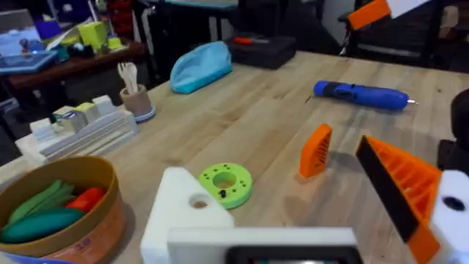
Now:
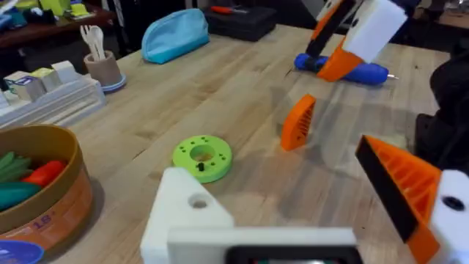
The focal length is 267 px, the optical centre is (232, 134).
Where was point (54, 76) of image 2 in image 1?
[94, 110]
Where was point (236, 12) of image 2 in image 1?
[257, 42]
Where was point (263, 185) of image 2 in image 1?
[282, 211]
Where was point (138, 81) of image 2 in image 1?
[167, 111]
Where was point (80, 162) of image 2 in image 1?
[116, 189]
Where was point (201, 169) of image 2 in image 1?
[223, 195]
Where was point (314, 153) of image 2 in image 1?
[332, 180]
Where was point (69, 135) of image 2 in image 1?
[107, 164]
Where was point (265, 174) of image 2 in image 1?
[284, 201]
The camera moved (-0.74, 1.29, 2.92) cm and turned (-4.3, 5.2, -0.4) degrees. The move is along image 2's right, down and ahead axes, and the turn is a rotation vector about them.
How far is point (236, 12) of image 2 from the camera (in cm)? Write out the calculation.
In image 1: (257, 42)
Lens distortion: small
Corrected for the turn = (257, 42) rotated by (4.3, -5.2, 0.4) degrees = (234, 20)
Disparity in y = 20 - 12 = 8 px, too small to triangulate
Depth ≈ 83.1 cm
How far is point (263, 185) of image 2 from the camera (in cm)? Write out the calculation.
In image 1: (282, 211)
Lens distortion: small
Corrected for the turn = (282, 211) rotated by (4.3, -5.2, 0.4) degrees = (256, 189)
Disparity in x = 256 - 263 = -7 px, too small to triangulate
Depth ≈ 37.6 cm
